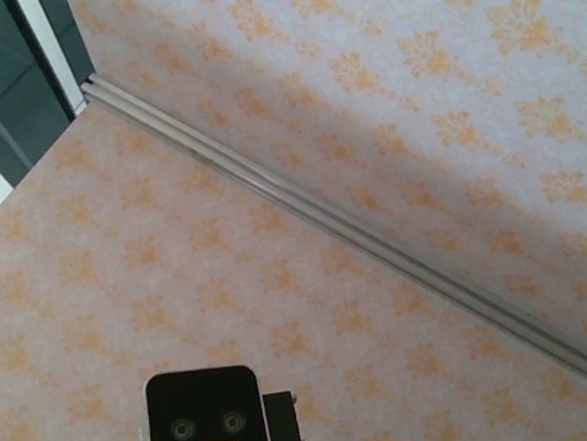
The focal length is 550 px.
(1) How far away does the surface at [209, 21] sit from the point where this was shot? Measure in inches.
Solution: 24.8in
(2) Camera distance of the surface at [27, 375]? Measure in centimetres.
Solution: 71.8cm
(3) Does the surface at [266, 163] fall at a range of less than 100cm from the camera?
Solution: yes
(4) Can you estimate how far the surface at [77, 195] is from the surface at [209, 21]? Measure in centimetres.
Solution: 35.3cm
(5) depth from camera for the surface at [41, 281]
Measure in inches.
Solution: 30.4in
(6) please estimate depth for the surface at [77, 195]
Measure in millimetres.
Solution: 827mm
